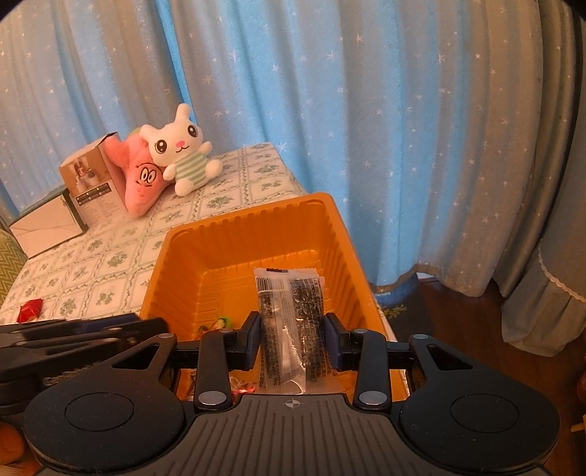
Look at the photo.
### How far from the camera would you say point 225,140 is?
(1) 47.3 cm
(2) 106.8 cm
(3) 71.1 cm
3

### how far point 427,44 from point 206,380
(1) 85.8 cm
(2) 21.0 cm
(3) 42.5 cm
1

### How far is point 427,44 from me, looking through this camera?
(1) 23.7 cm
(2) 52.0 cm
2

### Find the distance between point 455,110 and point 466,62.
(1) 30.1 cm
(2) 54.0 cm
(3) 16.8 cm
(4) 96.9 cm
3

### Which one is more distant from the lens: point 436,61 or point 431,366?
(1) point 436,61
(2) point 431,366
1

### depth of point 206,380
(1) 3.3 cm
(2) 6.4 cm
2

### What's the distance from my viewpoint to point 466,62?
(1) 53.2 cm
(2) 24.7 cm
1

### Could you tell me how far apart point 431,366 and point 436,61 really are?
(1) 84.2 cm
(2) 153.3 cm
1

